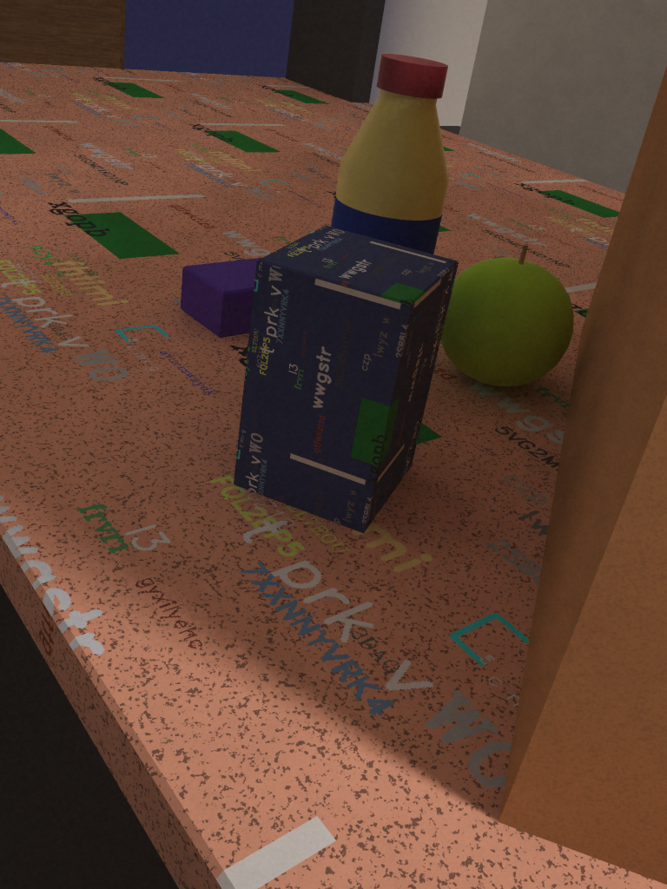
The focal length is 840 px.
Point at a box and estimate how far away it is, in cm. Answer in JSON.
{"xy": [339, 372], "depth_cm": 30.3}
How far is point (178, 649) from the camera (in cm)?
26.3
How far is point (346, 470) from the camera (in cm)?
32.0
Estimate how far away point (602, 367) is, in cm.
32.0
